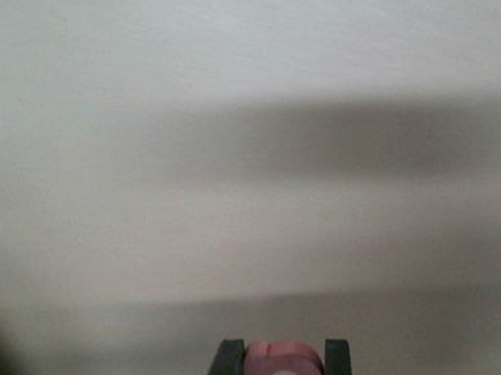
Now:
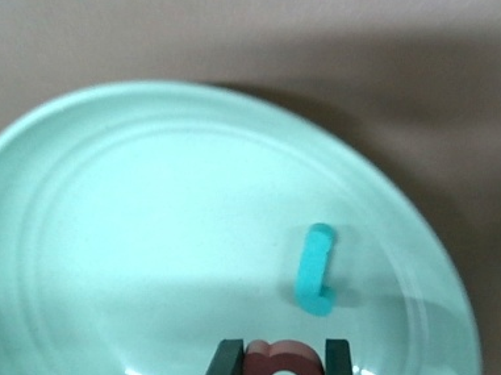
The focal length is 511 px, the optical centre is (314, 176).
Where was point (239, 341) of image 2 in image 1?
on the gripper
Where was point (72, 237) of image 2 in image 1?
out of view
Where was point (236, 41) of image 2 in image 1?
out of view
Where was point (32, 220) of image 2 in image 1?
out of view
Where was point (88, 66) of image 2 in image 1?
out of view
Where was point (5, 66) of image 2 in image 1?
out of view
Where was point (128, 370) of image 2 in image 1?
out of view
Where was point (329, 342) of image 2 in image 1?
on the gripper
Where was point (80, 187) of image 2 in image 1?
out of view
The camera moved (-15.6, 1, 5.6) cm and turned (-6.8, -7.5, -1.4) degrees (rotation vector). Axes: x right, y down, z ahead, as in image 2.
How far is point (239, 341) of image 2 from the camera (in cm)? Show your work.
Same point in image 1: it moves with the camera, so can't triangulate
Depth ≈ 15.8 cm
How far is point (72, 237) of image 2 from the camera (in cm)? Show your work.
Same point in image 1: out of view, so can't triangulate
Depth ≈ 19.6 cm
